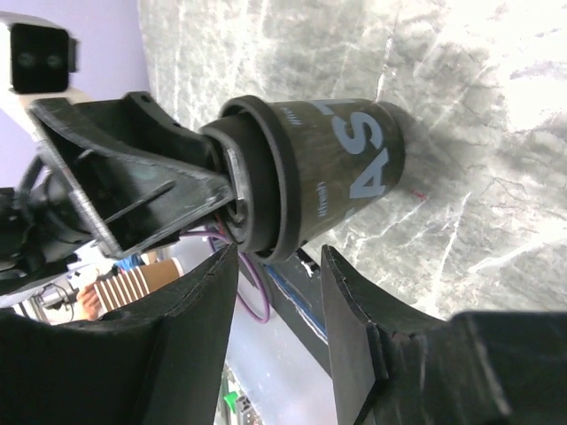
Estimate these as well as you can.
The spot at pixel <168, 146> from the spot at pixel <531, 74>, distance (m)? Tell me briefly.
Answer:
About 0.217m.
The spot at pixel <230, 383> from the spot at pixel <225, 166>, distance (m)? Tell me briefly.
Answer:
About 0.788m.
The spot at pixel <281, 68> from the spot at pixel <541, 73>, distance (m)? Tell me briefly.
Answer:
About 0.196m.
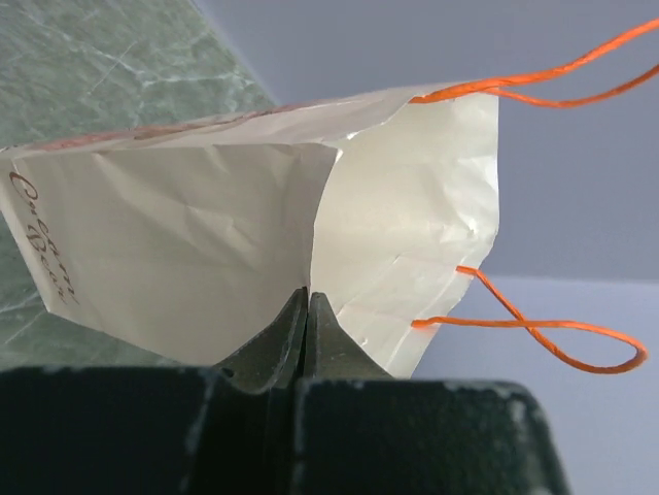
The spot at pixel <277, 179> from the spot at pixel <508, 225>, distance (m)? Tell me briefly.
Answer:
About 0.764m.
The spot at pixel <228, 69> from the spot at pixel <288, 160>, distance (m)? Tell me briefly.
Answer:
About 0.596m.
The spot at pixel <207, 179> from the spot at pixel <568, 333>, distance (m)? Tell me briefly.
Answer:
About 0.901m.
